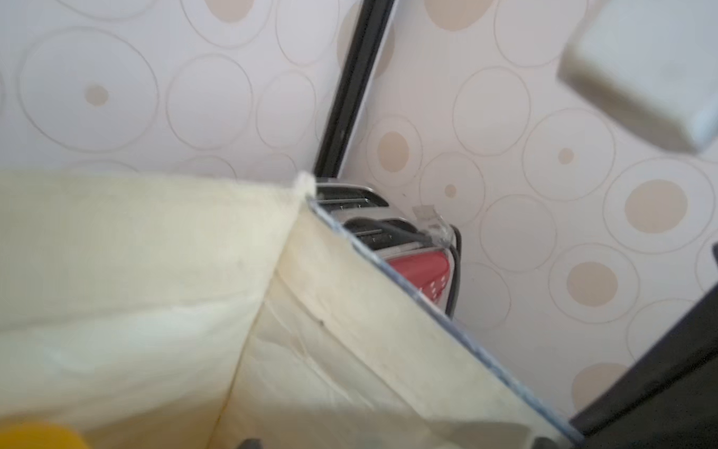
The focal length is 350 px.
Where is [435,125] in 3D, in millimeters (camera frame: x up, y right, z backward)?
(132, 113, -522)

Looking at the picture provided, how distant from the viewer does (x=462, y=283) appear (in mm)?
538

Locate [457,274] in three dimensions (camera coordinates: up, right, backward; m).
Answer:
(-0.058, 0.120, -0.416)

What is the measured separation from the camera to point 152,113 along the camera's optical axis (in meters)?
0.393

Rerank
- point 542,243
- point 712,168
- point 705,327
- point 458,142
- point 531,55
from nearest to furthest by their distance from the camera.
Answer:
point 705,327 < point 712,168 < point 531,55 < point 542,243 < point 458,142

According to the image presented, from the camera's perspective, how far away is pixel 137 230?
3.58 inches

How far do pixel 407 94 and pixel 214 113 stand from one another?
26.4 centimetres

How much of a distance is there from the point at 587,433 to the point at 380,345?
0.062 metres

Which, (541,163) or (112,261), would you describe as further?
(541,163)

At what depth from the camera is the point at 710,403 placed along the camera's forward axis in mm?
67

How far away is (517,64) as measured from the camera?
0.442m

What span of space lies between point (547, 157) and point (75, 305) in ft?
1.557

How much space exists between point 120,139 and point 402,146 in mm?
351

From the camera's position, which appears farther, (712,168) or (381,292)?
(712,168)

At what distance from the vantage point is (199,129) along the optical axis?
1.447 ft

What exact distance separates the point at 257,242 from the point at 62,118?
331mm

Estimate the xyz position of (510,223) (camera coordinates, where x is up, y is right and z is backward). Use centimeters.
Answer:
(0.0, 21.4, -48.0)

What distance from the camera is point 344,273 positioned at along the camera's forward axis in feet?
0.370

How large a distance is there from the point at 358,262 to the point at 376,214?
27.5 cm

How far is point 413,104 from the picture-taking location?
0.536 meters

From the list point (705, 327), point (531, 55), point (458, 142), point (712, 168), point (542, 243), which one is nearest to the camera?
point (705, 327)

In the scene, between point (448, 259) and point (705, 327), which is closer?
point (705, 327)

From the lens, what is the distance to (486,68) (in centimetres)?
46.5
